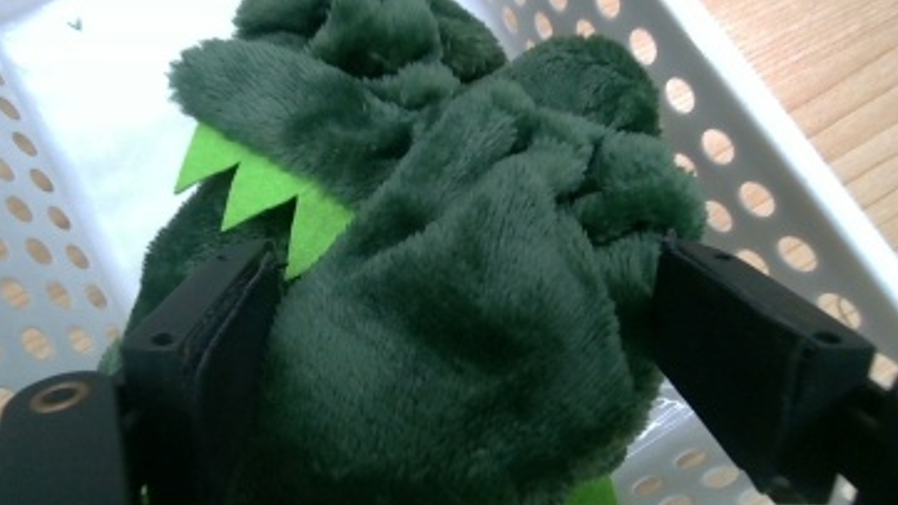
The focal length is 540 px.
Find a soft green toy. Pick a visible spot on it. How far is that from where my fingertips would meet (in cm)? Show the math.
Where the fingertips would meet: at (456, 277), depth: about 11.4 cm
Soft green toy: at (463, 376), depth: about 8.1 cm
Ahead = object depth - fingertip depth = 8.1 - 11.4 = -3.3 cm
Right of the fingertips: about -0.2 cm
Down from the fingertips: about 1.3 cm
Straight-line distance = sqrt(ahead^2 + right^2 + down^2) = sqrt((-3.3)^2 + (-0.2)^2 + 1.3^2) = 3.6 cm
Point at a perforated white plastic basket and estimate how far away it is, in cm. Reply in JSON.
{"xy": [38, 31], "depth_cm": 19.0}
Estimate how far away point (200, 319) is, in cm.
6.6
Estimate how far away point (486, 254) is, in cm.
8.4
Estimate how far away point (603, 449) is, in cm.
8.6
